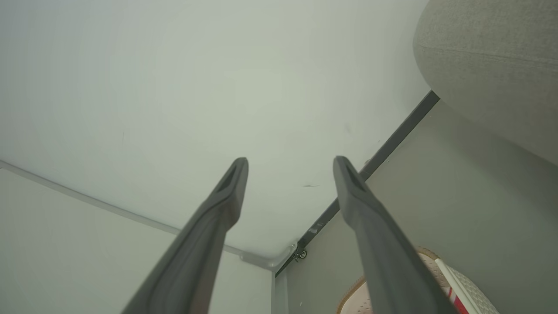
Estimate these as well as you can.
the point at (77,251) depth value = 72.8 cm
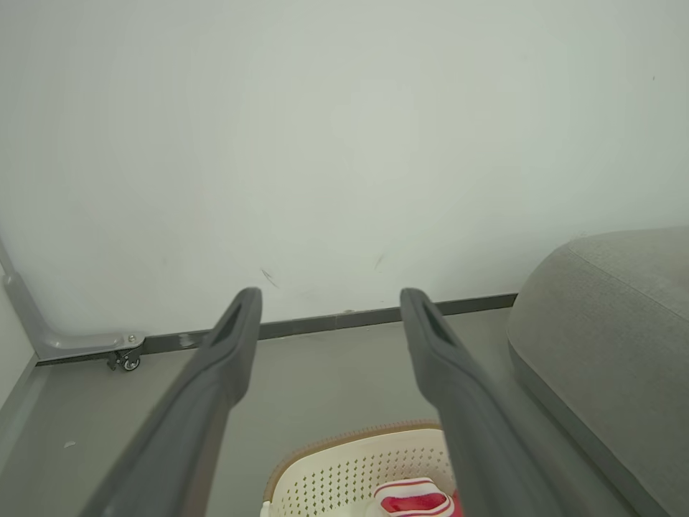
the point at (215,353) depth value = 7.9 cm
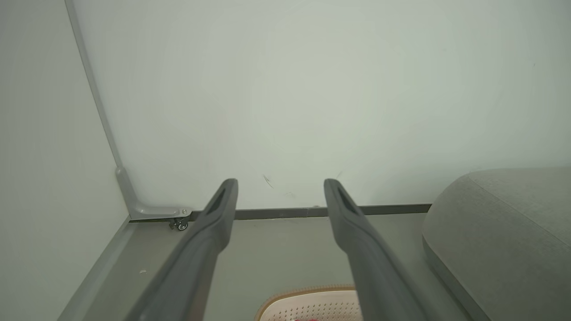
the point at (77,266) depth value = 51.2 cm
